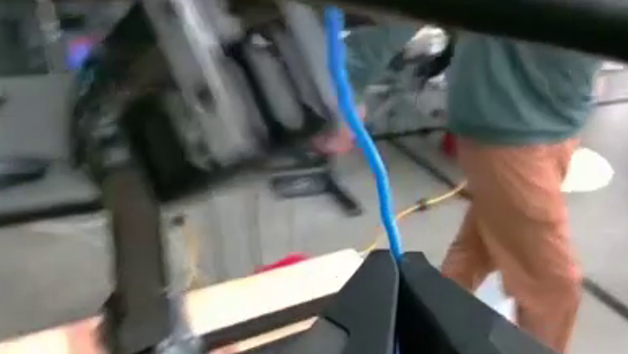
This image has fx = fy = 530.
Determine the distance from the spot at pixel (70,246) to the spot at pixel (333,312). (Unit: m) Answer in JSON.

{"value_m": 2.38}

Which object lies further away from the lens, the spot at pixel (94,271) or the spot at pixel (333,312)? Answer in JSON.

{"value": "spot at pixel (94,271)"}

depth of the spot at pixel (211,345)
(Unit: m) Answer in JSON.

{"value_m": 0.76}

Has the spot at pixel (625,161) got more than 2 m of space between it and the camera? Answer in JSON.

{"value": true}

Say whether the spot at pixel (70,246) sits closer to the lens than the spot at pixel (380,127) does. Answer in JSON.

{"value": true}

At what distance from the camera does the spot at pixel (294,208) appear? (Unit: m) Answer in JSON.

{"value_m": 2.55}

